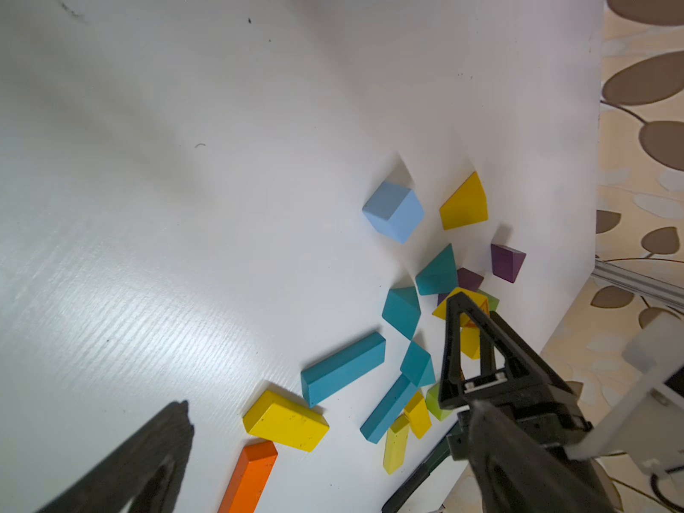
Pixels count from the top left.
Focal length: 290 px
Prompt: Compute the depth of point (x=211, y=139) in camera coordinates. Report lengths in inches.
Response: approx. 5.8 in

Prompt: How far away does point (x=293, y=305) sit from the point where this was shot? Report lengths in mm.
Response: approx. 220 mm

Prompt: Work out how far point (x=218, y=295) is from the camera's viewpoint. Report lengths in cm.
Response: approx. 18.1 cm

